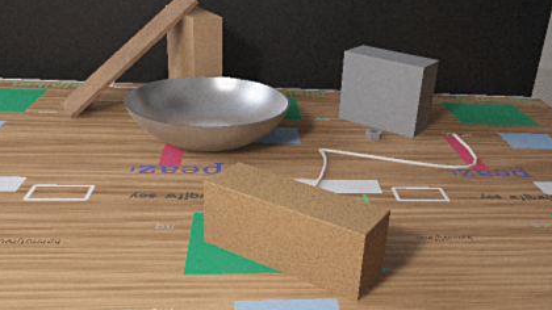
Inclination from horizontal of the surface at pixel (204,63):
90°
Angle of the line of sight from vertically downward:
66°
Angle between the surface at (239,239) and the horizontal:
90°
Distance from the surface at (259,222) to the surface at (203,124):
30.7cm
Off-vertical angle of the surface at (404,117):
0°
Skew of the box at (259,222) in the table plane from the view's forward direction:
57°
